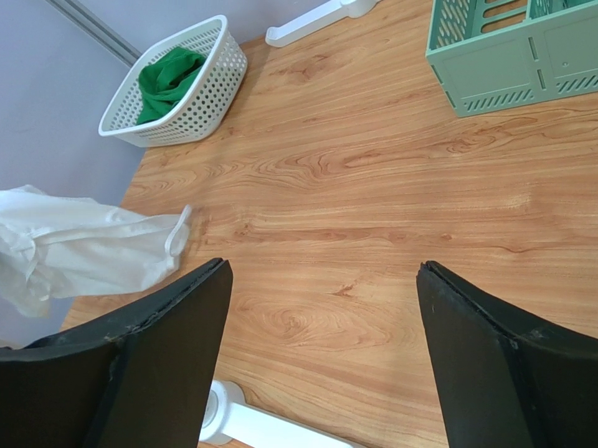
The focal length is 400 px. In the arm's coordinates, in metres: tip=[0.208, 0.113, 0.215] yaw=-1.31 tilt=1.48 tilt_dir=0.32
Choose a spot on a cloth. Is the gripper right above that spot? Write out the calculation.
Cloth: at (63, 246)
Going straight down, the gripper lands at: (480, 375)
Gap right in the image ≈ -0.411 m
Gap up in the image ≈ 0.168 m
Image right, in the arm's axes = (cos(yaw), sin(yaw)) = (cos(-1.31), sin(-1.31)) = (0.258, -0.966)
Image up, in the arm's axes = (-sin(yaw), cos(yaw)) = (0.966, 0.258)
Move = gap right · image right + gap up · image up = -0.411 · (0.258, -0.966) + 0.168 · (0.966, 0.258) = (0.056, 0.440) m
Target = tip + move = (0.208, 0.113) + (0.056, 0.440) = (0.264, 0.553) m
Length of the move = √(0.056² + 0.440²) = 0.444 m
Lined up (within 0.02 m)? 0.444 ≥ 0.02, so no
